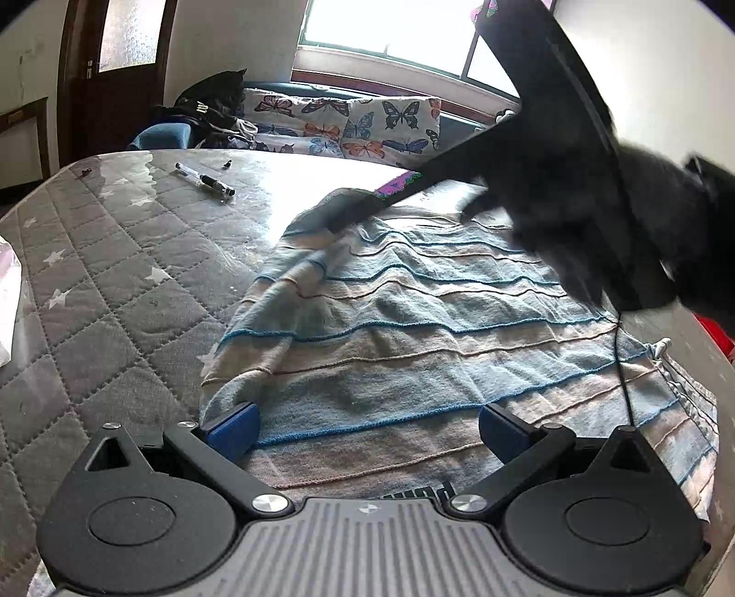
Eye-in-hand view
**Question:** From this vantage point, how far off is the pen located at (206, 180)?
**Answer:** 34.7 cm

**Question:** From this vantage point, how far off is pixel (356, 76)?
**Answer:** 209.2 cm

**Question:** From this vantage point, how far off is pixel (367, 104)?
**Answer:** 160.7 cm

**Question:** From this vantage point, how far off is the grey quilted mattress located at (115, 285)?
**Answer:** 20.0 cm

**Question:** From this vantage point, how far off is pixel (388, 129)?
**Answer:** 169.4 cm

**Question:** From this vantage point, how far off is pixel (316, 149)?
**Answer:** 153.8 cm

